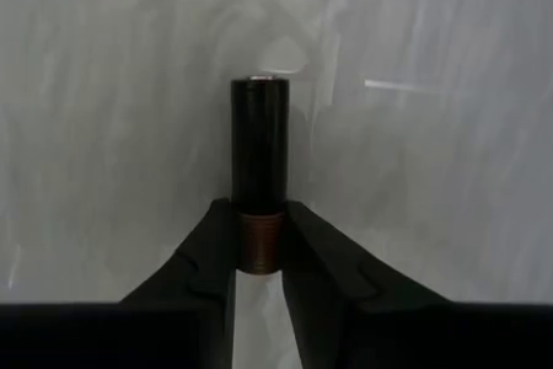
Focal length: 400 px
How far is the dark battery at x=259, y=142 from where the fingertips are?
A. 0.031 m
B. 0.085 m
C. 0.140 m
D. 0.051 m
A. 0.031 m
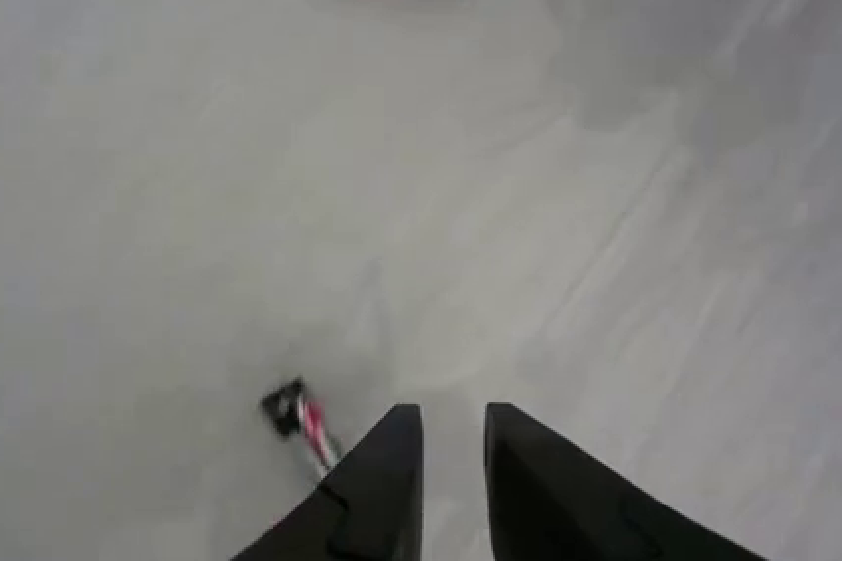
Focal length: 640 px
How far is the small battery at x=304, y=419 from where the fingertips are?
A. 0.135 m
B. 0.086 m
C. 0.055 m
B. 0.086 m
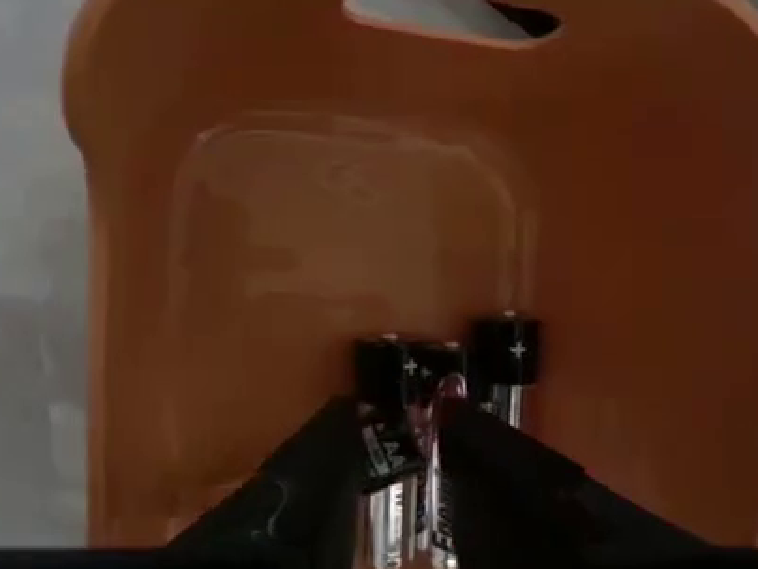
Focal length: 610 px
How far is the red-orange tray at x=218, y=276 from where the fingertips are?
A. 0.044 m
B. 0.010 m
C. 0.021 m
A. 0.044 m
